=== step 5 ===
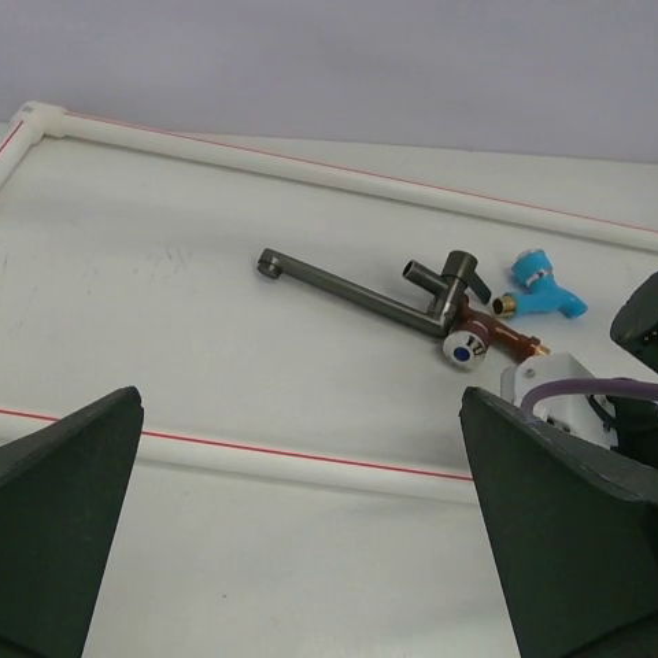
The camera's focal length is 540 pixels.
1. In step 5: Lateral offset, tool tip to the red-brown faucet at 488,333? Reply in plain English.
I'd say 17.4 cm right.
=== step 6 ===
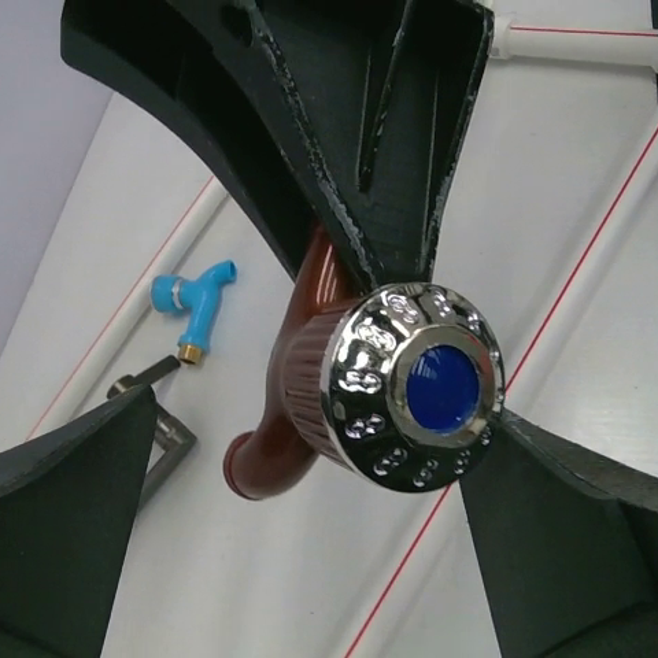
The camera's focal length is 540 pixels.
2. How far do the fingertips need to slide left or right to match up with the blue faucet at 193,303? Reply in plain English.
Maybe 10.9 cm left.
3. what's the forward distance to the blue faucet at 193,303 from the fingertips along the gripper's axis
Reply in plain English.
I'd say 27.6 cm.
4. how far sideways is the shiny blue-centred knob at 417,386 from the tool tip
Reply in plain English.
From here, 2.1 cm right.
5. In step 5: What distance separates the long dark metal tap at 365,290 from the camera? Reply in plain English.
52.3 cm, roughly.
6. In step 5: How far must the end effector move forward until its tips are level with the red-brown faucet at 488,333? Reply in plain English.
The red-brown faucet at 488,333: 24.4 cm.
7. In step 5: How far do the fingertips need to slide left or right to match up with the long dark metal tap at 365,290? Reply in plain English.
5.8 cm right, approximately.
